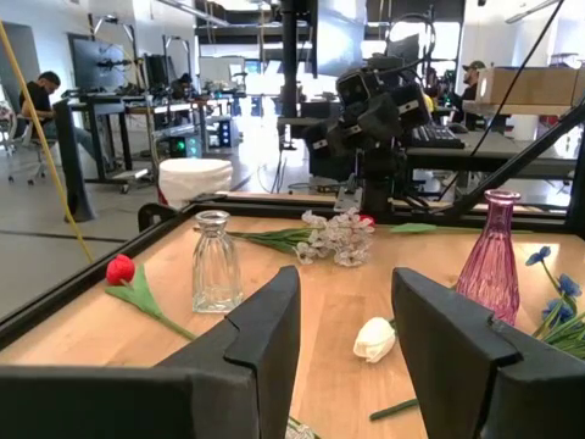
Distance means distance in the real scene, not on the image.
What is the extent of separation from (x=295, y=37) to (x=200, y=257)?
1050 mm

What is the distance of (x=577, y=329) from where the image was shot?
369 millimetres

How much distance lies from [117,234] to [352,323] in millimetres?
2974

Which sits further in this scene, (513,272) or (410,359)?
(513,272)

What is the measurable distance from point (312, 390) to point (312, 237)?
289 mm

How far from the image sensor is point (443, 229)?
717 millimetres

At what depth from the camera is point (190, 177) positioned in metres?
2.389

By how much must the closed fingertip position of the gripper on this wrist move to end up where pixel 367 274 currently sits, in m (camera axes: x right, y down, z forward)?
(0.090, 0.058, 0.442)

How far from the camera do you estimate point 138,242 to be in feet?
2.083

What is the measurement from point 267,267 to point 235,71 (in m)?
4.643

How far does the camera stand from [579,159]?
662 millimetres

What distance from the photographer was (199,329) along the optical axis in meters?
0.432

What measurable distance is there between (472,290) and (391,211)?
0.338 m

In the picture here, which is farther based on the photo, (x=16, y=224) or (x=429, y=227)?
(x=16, y=224)

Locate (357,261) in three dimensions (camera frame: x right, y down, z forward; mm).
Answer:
(98, 63, 589)

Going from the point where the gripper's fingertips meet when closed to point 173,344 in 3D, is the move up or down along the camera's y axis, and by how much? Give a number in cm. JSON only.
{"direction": "down", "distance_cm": 10.8}

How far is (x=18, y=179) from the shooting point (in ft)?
15.716

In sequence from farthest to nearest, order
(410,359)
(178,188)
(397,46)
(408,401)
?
(178,188) → (397,46) → (408,401) → (410,359)

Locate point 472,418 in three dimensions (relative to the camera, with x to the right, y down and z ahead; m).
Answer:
(0.030, 0.033, 0.063)

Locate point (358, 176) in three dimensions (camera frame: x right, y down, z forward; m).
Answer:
(0.127, -0.082, 0.751)

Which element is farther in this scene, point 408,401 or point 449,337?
point 408,401

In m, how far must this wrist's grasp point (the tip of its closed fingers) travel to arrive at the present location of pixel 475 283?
0.365

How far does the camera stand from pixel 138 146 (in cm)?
486.0

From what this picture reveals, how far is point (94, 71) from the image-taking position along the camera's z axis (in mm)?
3943

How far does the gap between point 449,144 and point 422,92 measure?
730mm

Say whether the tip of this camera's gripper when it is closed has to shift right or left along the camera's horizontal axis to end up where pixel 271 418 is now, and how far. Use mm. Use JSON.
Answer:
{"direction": "left", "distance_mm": 19}

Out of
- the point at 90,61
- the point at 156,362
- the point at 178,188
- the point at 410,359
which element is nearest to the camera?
the point at 410,359
